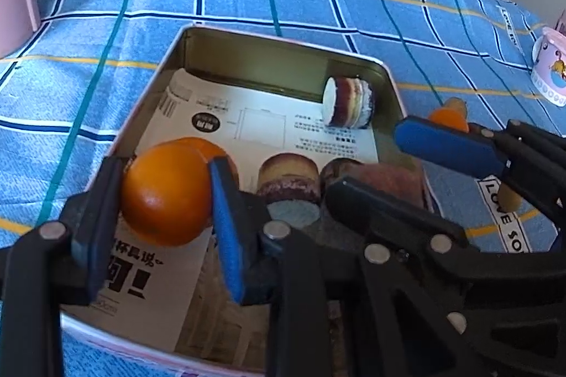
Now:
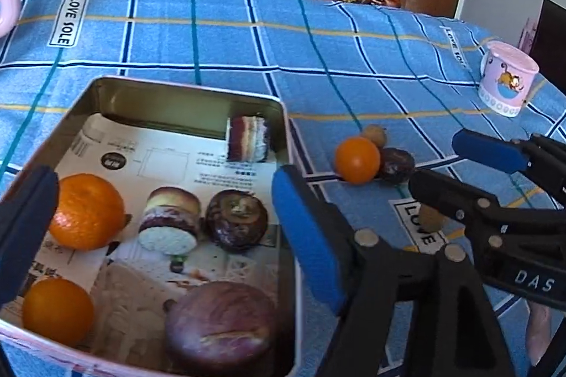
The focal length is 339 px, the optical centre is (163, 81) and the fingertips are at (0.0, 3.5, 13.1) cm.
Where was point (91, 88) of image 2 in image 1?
[180, 39]
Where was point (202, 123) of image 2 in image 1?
[297, 83]
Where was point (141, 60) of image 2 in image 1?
[217, 13]
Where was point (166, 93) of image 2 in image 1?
[260, 48]
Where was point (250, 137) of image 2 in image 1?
[356, 100]
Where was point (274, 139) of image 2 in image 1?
[377, 104]
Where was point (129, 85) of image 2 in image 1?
[221, 37]
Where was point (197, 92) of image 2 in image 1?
[294, 48]
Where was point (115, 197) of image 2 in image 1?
[232, 164]
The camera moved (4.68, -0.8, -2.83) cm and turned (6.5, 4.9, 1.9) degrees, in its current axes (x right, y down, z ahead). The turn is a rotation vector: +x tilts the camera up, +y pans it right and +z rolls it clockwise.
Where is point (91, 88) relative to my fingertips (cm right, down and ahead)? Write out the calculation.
Same point in image 1: (180, 39)
Lens distortion: small
Corrected for the turn = (180, 39) rotated by (-6.5, -4.9, -1.9) degrees = (150, 78)
Parallax in x = 150 − 91 = 59 px
Pixels from centre = 150 − 163 = -13 px
Depth = (focal length × move right − pixels from centre × move ahead) ÷ parallax = (339 × 4.68 − (-13) × (-2.83)) ÷ 59 = (1586.52 − 36.79) ÷ 59 = 1549.73 ÷ 59 = 26.3 cm
Right of the camera = (x − centre x) × depth ÷ focal length = (91 − 163) × 26.3 ÷ 339 = -5.6 cm
Down from the camera = (y − centre y) × depth ÷ focal length = (88 − 81) × 26.3 ÷ 339 = 0.5 cm
From the fingertips = (right, down, depth) − fingertips = (-5.6, 0.5, 26.3) − (0.0, 3.5, 13.1) = (-5.6, -3.0, 13.2) cm
Is that point where the fingertips would close? no
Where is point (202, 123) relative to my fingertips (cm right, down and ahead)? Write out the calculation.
Same point in image 1: (297, 83)
Lens distortion: too large to triangulate
Depth ≈ 26.9 cm
Right of the camera = (x − centre x) × depth ÷ focal length = (202 − 163) × 26.9 ÷ 339 = 3.1 cm
Down from the camera = (y − centre y) × depth ÷ focal length = (123 − 81) × 26.9 ÷ 339 = 3.3 cm
From the fingertips = (right, down, depth) − fingertips = (3.1, 3.3, 26.9) − (0.0, 3.5, 13.1) = (3.1, -0.2, 13.8) cm
Is that point where the fingertips would close? no
